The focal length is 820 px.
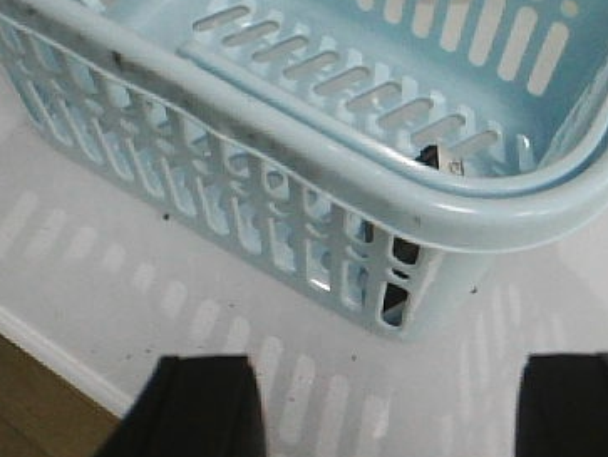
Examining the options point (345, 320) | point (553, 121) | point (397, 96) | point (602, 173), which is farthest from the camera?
point (397, 96)

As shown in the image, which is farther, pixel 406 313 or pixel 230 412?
pixel 406 313

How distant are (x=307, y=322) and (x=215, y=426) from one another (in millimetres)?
325

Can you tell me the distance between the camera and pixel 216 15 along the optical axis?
1.676 ft

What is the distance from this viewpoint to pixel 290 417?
394 millimetres

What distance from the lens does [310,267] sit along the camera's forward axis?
38.2cm

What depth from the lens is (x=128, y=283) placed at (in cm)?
42.6

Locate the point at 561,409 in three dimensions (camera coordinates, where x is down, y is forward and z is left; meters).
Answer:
(0.021, 0.097, -0.030)

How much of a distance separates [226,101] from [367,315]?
168 mm

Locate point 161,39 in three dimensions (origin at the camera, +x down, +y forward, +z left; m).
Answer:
(-0.113, 0.498, 0.085)

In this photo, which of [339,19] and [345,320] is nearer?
[345,320]

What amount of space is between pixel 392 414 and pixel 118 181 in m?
0.186

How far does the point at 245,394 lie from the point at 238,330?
31.5 cm

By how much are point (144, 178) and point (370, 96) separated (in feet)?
0.482

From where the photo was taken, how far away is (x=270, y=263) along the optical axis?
41.1 centimetres

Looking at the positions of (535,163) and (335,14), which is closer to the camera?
(535,163)

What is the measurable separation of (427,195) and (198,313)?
0.683 feet

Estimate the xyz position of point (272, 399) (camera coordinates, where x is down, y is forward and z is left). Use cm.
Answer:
(8.1, 39.8, 1.5)

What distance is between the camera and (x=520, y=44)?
0.479 metres

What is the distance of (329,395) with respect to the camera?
0.399 metres

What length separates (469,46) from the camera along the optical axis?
459mm

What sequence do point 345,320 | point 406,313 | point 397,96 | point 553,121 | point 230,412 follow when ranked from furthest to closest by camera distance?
1. point 397,96
2. point 553,121
3. point 345,320
4. point 406,313
5. point 230,412

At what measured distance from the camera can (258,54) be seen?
1.625ft
